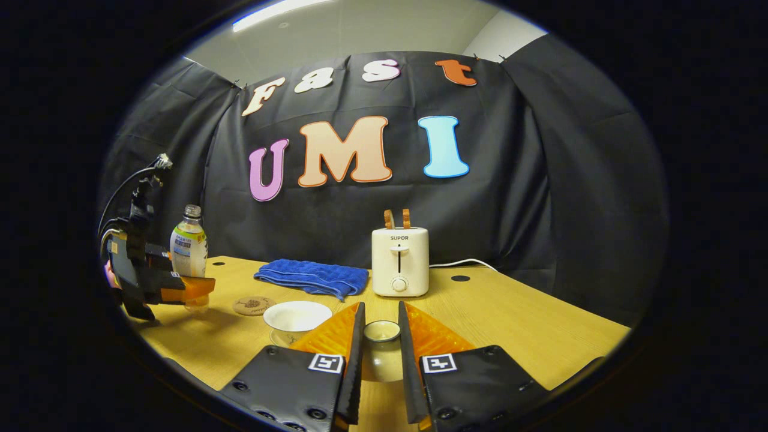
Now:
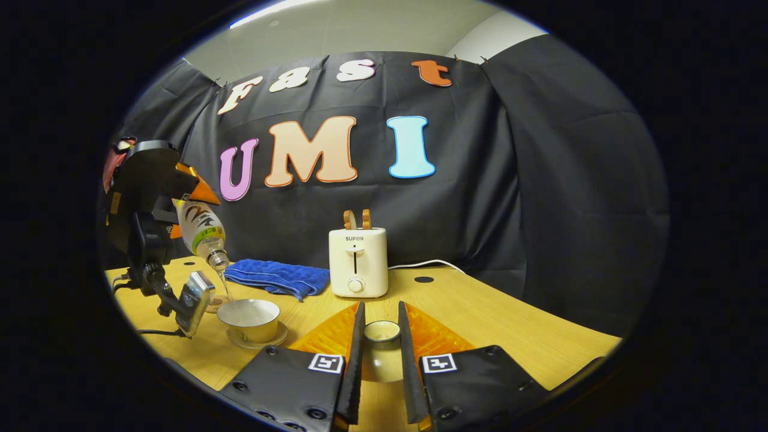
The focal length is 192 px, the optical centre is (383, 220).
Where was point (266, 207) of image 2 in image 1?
[300, 207]
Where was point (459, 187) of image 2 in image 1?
[493, 186]
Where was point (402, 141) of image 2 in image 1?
[435, 140]
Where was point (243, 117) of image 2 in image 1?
[271, 118]
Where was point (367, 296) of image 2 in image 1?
[409, 295]
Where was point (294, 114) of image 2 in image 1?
[324, 114]
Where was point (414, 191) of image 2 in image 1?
[449, 190]
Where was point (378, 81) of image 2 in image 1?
[405, 81]
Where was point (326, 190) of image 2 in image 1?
[360, 190]
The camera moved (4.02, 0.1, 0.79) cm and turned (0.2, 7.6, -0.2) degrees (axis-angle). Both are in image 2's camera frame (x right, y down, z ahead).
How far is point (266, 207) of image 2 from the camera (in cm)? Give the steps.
Same point in image 1: (300, 207)
Lens distortion: too large to triangulate
Depth ≈ 70.4 cm
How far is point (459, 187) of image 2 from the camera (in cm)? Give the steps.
Same point in image 1: (493, 186)
Lens distortion: too large to triangulate
Depth ≈ 65.2 cm
